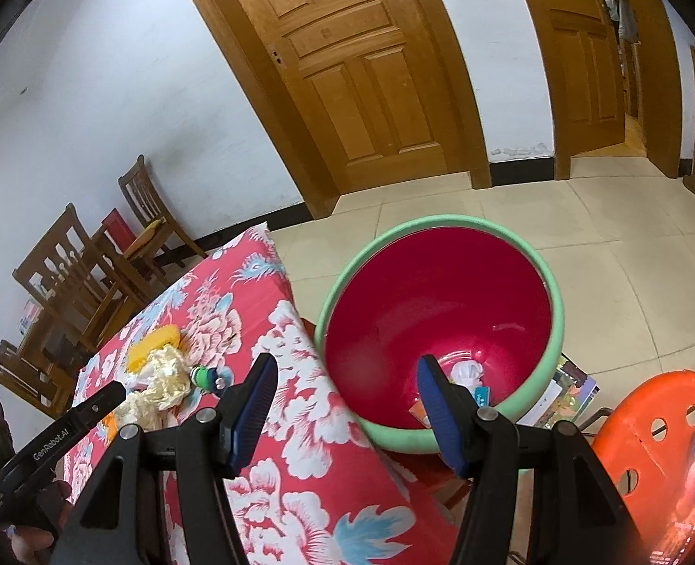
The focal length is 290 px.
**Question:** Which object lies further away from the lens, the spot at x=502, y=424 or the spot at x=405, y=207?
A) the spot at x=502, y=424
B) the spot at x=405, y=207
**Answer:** B

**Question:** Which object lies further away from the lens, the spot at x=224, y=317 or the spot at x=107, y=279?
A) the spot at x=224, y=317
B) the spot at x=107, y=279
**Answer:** B

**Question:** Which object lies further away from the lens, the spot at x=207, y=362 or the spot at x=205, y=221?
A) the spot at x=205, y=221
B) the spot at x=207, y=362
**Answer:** A

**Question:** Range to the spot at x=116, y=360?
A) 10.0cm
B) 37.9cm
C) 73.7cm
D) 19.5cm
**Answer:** B

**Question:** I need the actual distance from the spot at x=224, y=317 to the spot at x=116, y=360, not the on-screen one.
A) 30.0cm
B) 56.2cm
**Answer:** A

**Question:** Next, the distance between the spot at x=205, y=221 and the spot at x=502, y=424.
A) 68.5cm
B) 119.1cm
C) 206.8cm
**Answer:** C

